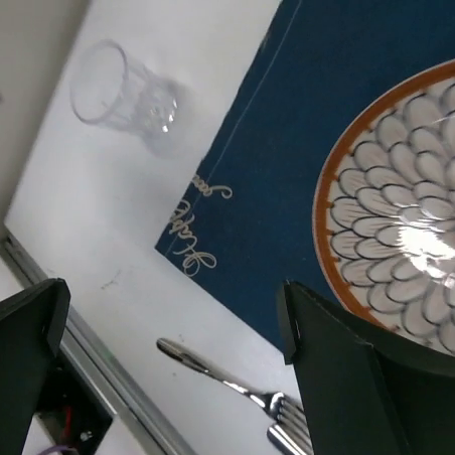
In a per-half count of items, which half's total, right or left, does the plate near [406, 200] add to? Right.
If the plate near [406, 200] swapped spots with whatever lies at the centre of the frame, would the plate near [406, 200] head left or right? Left.
